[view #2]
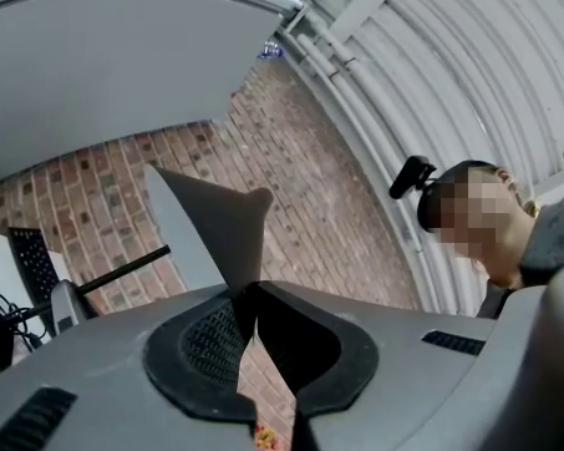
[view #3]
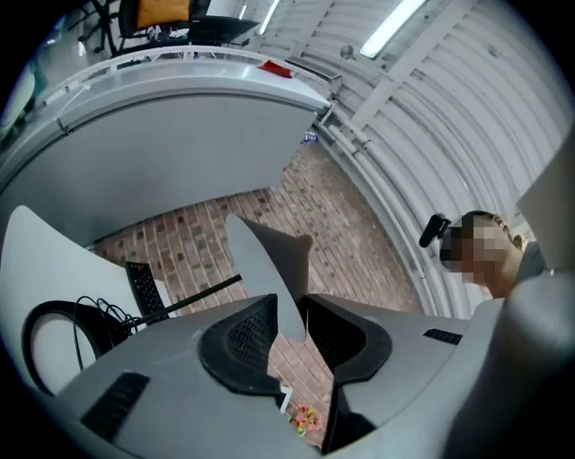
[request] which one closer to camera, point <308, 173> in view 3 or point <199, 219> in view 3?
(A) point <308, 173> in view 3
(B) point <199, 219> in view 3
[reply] B
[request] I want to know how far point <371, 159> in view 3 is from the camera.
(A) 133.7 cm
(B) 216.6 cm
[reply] A
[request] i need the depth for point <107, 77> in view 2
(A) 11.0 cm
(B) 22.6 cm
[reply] B
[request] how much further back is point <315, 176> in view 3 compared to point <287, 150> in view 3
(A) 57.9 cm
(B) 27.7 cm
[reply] A
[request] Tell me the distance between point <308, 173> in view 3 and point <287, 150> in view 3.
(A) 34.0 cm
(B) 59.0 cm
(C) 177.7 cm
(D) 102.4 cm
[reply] B
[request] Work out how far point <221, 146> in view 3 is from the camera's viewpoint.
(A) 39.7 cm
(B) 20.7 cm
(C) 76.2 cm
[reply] A
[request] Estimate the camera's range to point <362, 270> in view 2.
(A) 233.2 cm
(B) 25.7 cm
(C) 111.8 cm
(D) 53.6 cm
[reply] C
